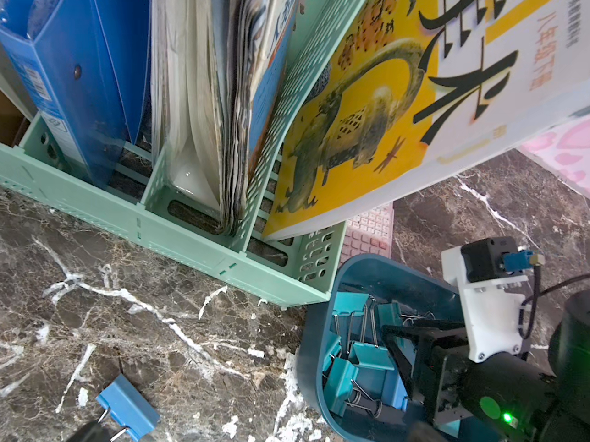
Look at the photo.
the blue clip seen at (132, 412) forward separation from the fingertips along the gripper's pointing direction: 4.5in
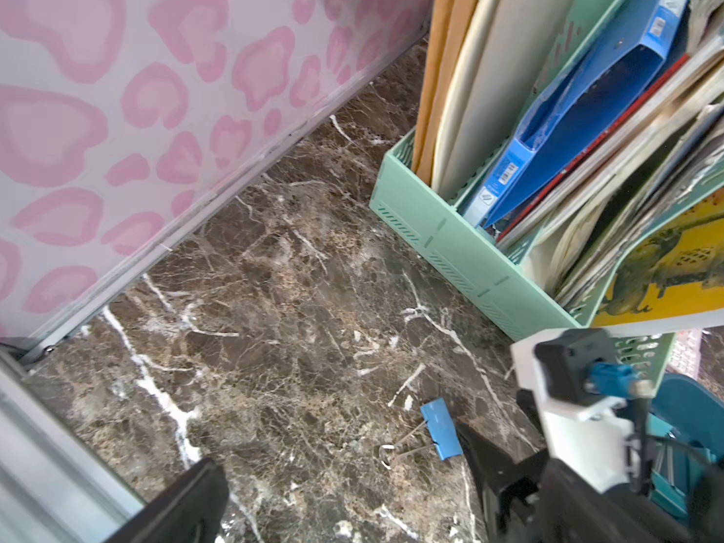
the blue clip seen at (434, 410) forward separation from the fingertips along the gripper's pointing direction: 7.0in
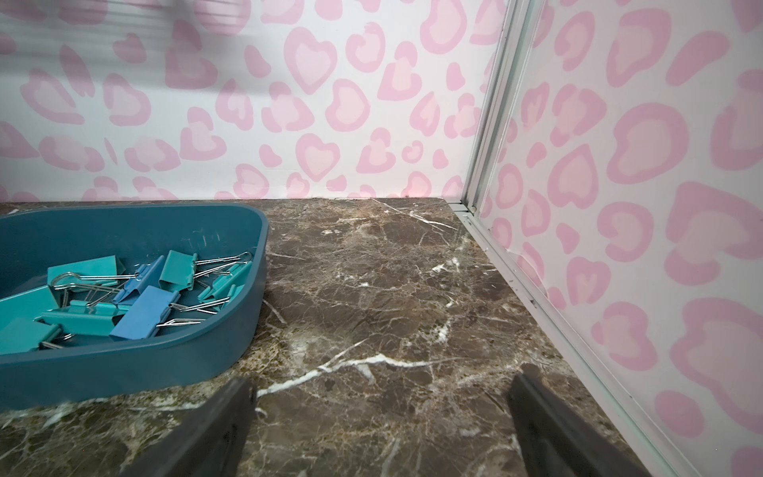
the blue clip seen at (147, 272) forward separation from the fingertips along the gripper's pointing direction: 6.2in
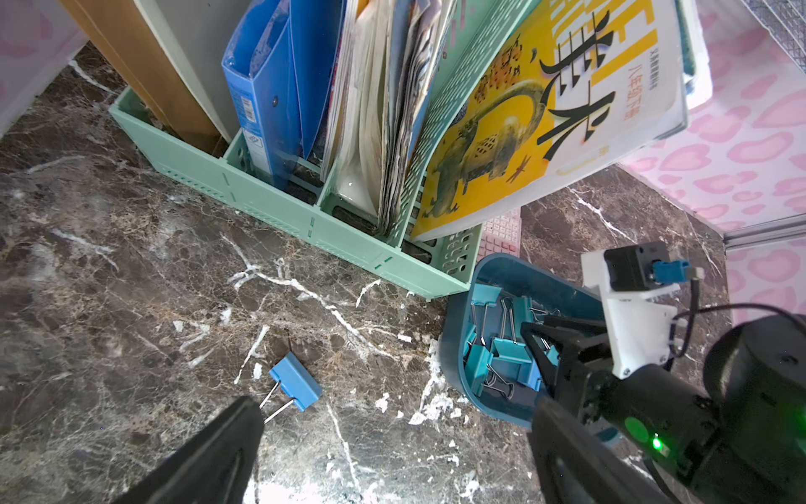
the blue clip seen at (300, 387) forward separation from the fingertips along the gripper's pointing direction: 5.0in
